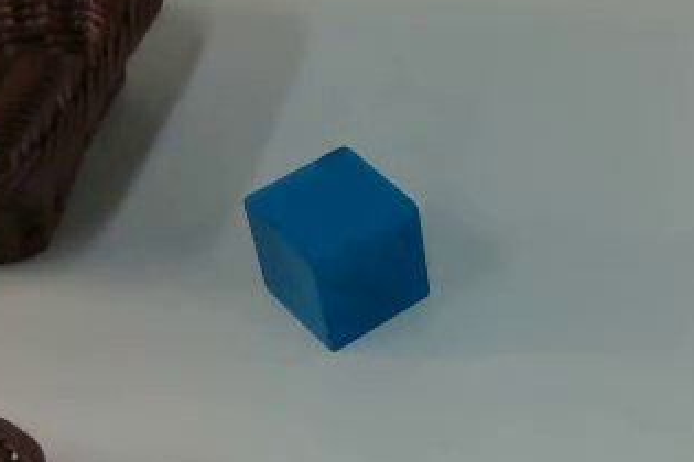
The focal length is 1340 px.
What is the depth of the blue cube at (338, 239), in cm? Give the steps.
Real size ≈ 6.8 cm
Edge pixels: (298, 170), (387, 322)
Size in the image = √((387 - 298)² + (322 - 170)²) = 176 px
Distance from the camera = focal length × real size / size in the image = 1340 × 6.8 / 176 = 51.8 cm
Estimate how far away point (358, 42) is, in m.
0.661
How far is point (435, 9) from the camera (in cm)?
67.5
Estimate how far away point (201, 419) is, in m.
0.508
